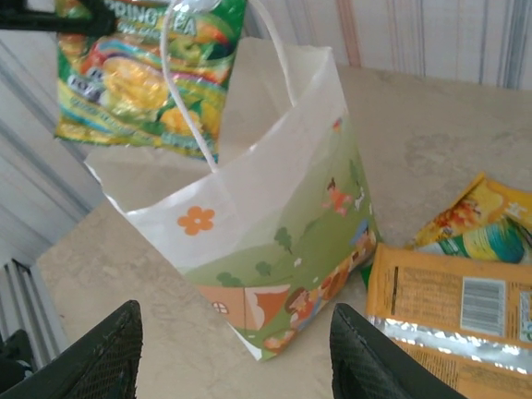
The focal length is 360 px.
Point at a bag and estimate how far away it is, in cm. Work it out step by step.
Position in the image: (268, 232)
Endpoints: (174, 265), (340, 85)
Size in the image = √((340 - 174)² + (265 - 85)²) = 245 px
Physical size ≈ 18.6 cm
Depth = focal length · physical size / size in the image = 360 · 18.6 / 245 = 27.3 cm
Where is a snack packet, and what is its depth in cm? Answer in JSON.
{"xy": [114, 94], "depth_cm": 26.6}
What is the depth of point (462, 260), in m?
0.319
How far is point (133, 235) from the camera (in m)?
0.651
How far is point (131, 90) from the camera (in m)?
0.263
